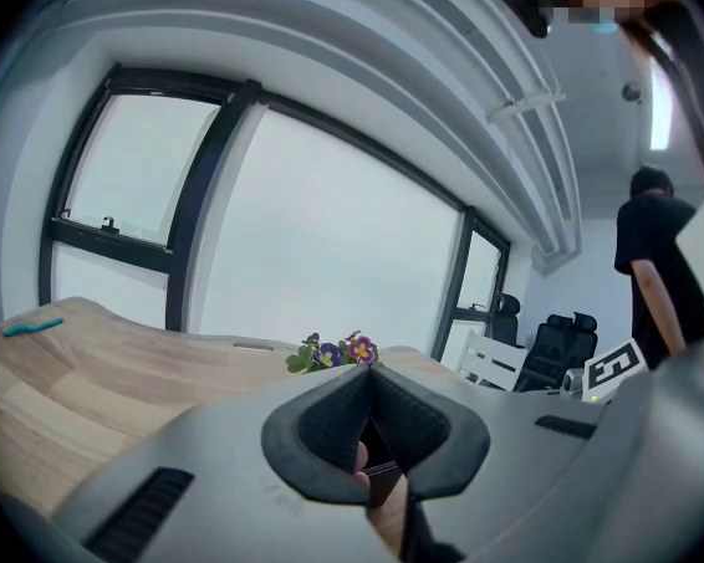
What's the camera depth reading for the spot at pixel (333, 193) (m)? A rough figure will do.
Answer:
~0.92 m
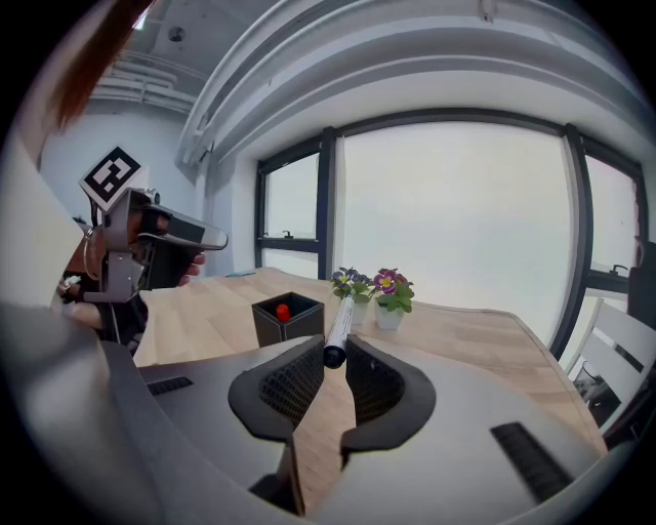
What's the camera depth reading for the pen holder at (287, 320) (m)? A rough figure will do.
Answer:
~0.20 m
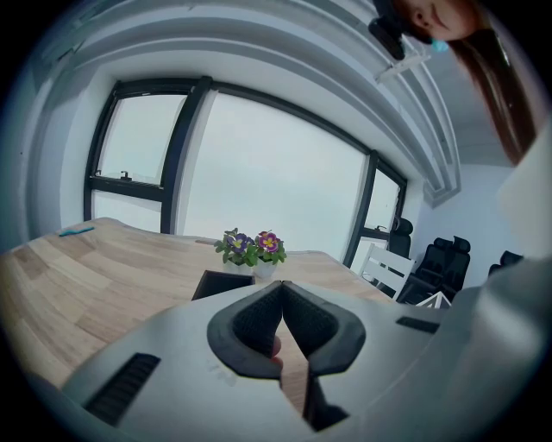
What's the camera depth reading for the holder at (220, 282) (m)? A rough figure will do.
Answer:
~0.20 m
